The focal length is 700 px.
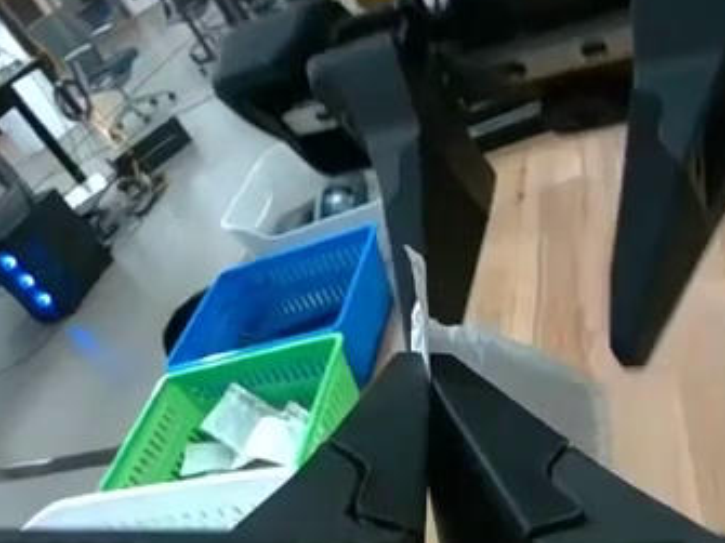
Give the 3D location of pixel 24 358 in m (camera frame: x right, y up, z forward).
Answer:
(-1.625, -0.417, 3.360)

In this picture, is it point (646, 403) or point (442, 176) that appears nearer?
point (442, 176)

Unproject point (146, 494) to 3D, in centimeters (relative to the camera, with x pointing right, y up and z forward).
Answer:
(-10.6, -10.9, 34.2)

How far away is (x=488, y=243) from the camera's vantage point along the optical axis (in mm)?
528

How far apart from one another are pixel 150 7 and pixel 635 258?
542.3 cm

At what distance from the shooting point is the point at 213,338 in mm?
537

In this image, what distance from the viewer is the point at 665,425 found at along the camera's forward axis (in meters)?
0.330

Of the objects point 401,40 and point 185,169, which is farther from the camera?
point 185,169

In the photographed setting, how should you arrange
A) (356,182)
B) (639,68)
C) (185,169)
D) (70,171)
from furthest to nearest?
(185,169)
(70,171)
(356,182)
(639,68)

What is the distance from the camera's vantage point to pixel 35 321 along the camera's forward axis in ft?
11.927

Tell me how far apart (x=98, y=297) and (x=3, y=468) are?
1095mm

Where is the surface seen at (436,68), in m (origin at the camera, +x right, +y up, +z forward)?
(0.019, 0.053, 0.183)

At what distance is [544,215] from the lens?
519mm

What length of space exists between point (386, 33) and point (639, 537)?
0.138 m

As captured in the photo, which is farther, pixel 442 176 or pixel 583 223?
pixel 583 223

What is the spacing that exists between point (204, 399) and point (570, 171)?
12.75 inches

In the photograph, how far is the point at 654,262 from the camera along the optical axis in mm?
126

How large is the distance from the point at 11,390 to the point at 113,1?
2.955 meters

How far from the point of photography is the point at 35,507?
2252 mm

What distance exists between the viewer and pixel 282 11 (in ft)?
0.658

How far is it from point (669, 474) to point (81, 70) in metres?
5.040

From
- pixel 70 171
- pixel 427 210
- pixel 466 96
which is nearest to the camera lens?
pixel 427 210

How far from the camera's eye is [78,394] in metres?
2.747
